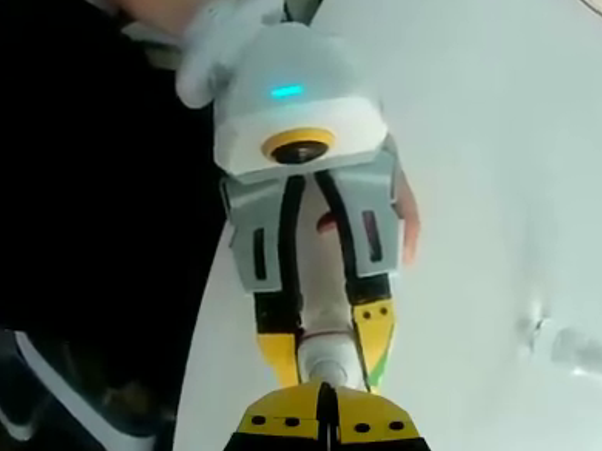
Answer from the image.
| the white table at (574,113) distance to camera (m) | 0.227 |
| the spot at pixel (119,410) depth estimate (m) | 0.292 |
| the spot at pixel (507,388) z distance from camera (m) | 0.218 |
